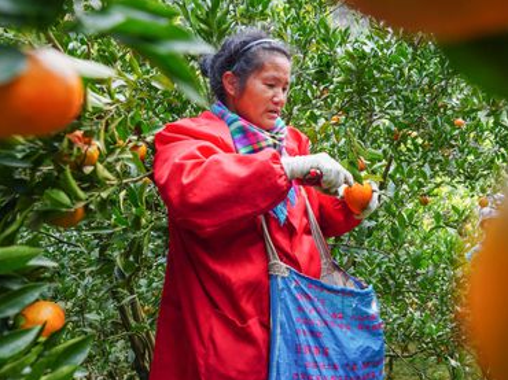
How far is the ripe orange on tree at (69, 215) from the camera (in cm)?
74.2
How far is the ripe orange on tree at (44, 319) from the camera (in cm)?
68.8
